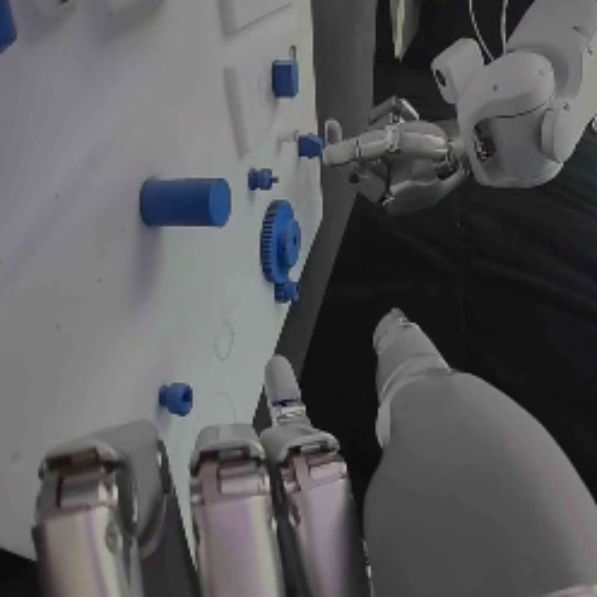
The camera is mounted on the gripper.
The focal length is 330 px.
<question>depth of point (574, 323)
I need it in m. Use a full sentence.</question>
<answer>The depth of point (574, 323) is 0.785 m.</answer>
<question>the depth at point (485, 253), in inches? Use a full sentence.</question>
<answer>The distance from the camera to point (485, 253) is 38.9 in.</answer>
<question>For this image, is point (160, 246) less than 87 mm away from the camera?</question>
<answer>No.</answer>
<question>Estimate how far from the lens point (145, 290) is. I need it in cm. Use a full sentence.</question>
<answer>Along the camera's viewing axis, point (145, 290) is 14.6 cm out.</answer>
